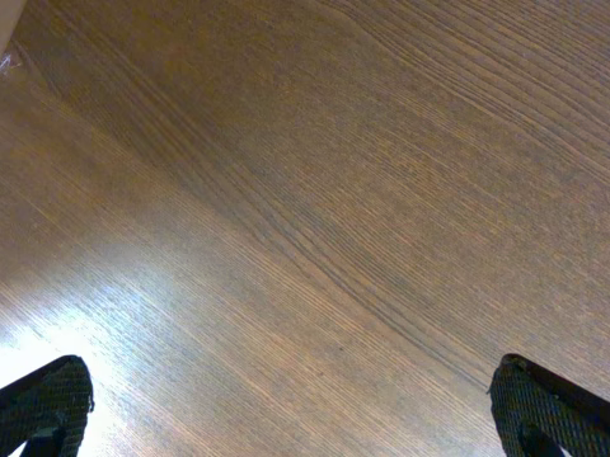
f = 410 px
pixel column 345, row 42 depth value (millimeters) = 305
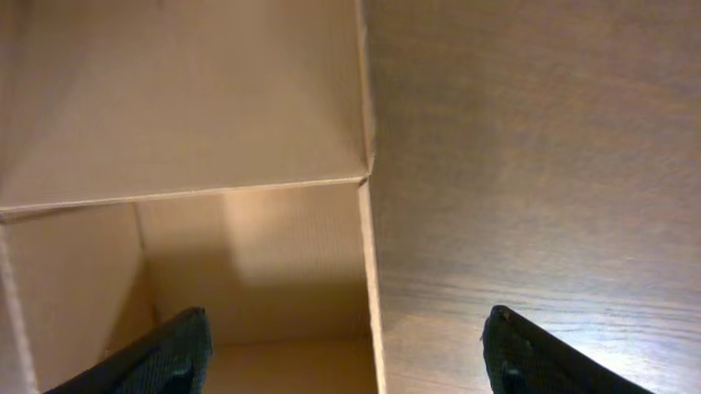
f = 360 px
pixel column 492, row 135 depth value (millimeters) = 254
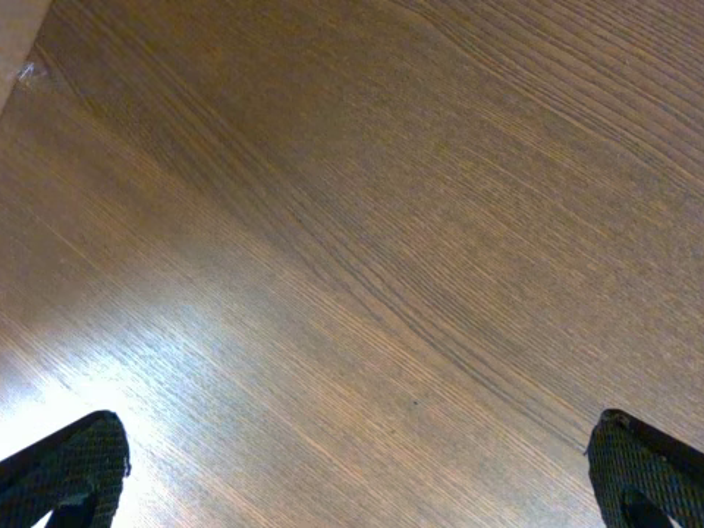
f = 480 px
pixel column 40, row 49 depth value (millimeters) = 382
